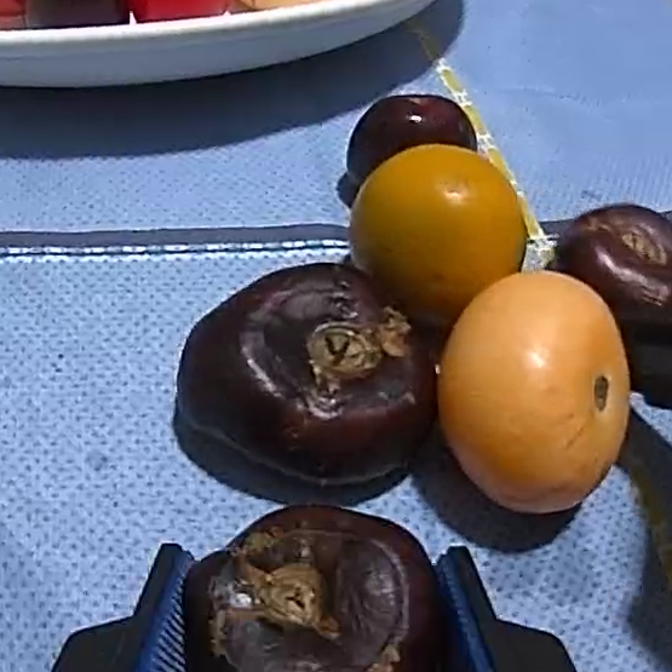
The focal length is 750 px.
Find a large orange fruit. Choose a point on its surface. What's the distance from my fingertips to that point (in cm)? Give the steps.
Where the fingertips would meet: at (309, 580), depth: about 13.1 cm
Large orange fruit: at (534, 383), depth: about 12.1 cm
Ahead = object depth - fingertip depth = 12.1 - 13.1 = -1.0 cm
Right of the fingertips: about 3.8 cm
Down from the fingertips: about -3.5 cm
Distance = sqrt(ahead^2 + right^2 + down^2) = sqrt((-1.0)^2 + 3.8^2 + (-3.5)^2) = 5.3 cm
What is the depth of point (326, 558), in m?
0.111
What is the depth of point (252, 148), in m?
0.193
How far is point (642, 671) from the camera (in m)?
0.126
